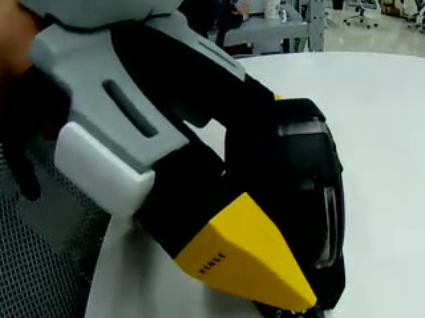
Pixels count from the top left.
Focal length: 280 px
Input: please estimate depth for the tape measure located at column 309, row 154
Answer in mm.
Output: About 95 mm from the camera.
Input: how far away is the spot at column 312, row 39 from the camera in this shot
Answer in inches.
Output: 33.8 in.
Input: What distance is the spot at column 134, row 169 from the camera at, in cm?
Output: 8.1 cm.
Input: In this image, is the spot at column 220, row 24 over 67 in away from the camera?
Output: no
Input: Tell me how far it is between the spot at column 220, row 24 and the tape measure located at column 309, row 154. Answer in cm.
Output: Roughly 97.8 cm in a straight line.
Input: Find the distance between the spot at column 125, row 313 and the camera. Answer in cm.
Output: 14.4 cm, roughly.
